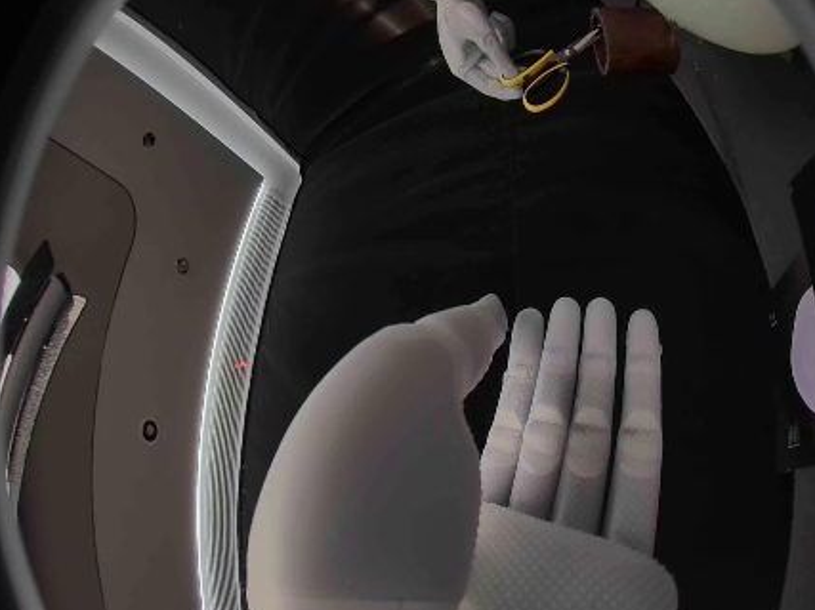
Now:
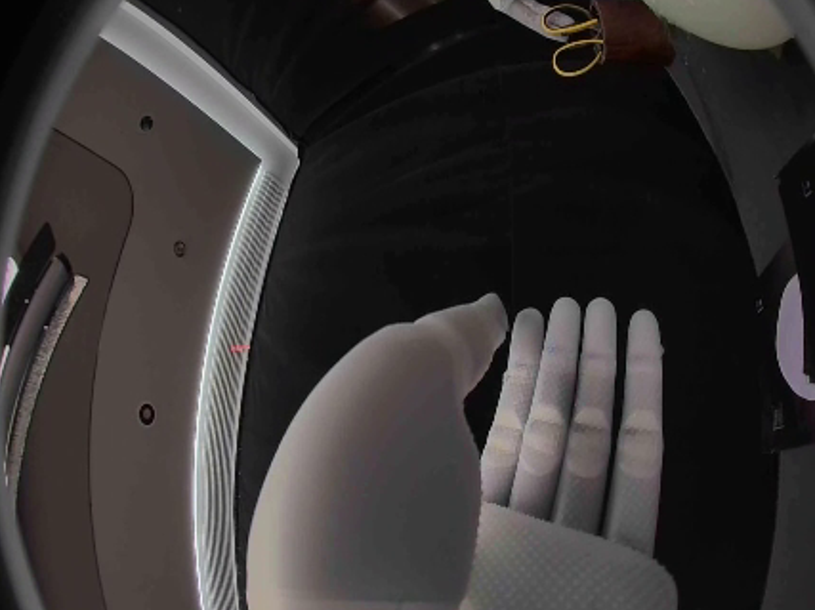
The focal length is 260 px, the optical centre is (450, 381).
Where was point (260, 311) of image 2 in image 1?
[264, 327]
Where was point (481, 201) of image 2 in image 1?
[483, 214]
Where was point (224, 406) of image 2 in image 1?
[228, 422]
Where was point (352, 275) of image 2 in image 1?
[354, 291]
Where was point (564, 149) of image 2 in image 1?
[564, 160]
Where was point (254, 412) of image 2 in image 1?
[258, 429]
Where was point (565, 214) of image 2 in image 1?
[568, 225]
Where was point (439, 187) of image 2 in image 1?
[441, 202]
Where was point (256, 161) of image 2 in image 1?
[258, 178]
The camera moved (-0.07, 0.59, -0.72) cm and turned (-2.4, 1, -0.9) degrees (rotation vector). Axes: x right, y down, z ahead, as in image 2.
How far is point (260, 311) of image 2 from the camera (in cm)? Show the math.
Match in image 1: (264, 327)
Lens distortion: too large to triangulate
Depth by eye ≈ 100.9 cm
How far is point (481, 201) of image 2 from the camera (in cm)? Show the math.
Match in image 1: (483, 214)
Lens distortion: too large to triangulate
Depth by eye ≈ 63.4 cm
